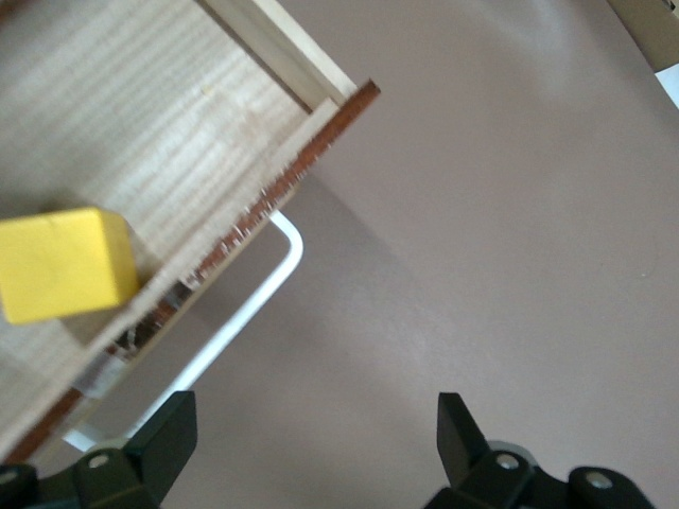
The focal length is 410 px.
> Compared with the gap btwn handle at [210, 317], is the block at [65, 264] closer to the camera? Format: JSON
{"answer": true}
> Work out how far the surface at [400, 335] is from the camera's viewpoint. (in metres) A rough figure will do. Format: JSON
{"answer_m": 0.42}
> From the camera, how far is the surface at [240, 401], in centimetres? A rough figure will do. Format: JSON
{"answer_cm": 38}
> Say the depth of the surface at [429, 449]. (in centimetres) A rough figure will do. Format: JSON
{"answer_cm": 42}
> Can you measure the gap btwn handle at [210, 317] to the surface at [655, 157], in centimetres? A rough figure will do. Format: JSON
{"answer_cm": 54}
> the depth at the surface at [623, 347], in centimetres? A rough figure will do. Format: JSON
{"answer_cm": 48}
